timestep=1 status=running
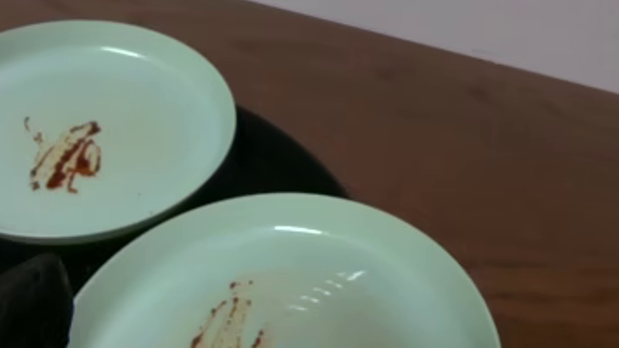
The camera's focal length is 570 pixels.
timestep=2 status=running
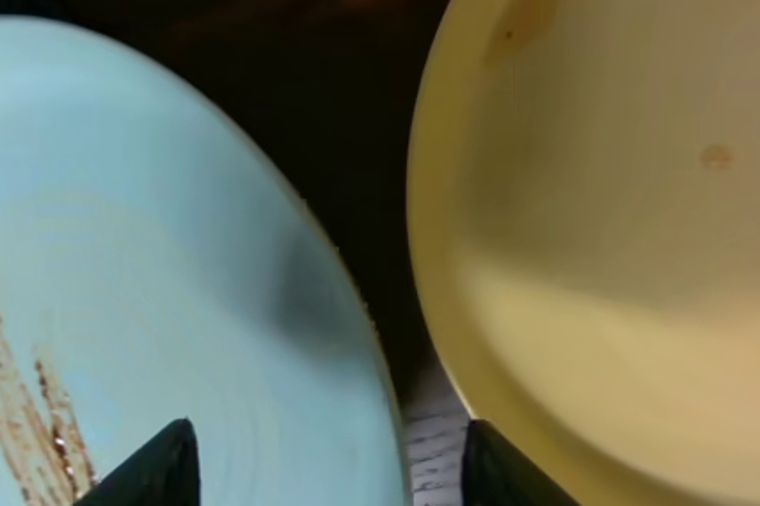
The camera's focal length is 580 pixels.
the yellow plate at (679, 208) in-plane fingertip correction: right 8 cm, then up 3 cm
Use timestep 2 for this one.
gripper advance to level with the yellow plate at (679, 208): 6 cm
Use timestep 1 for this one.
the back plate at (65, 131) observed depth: 35 cm
